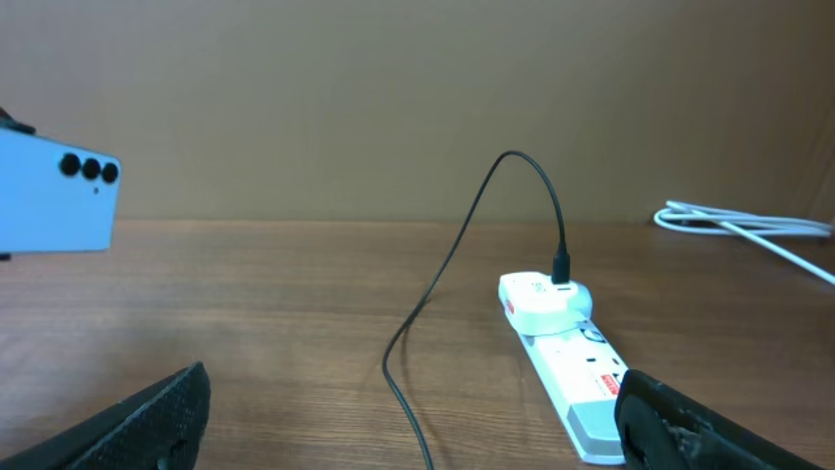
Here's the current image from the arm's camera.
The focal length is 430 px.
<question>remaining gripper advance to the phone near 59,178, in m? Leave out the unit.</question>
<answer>0.181</answer>
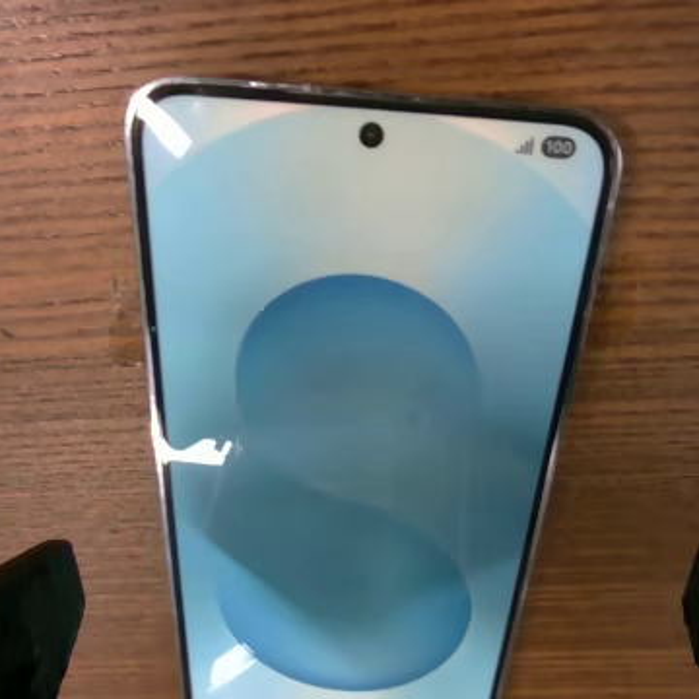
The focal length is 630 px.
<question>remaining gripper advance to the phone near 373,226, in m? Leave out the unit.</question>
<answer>0.029</answer>
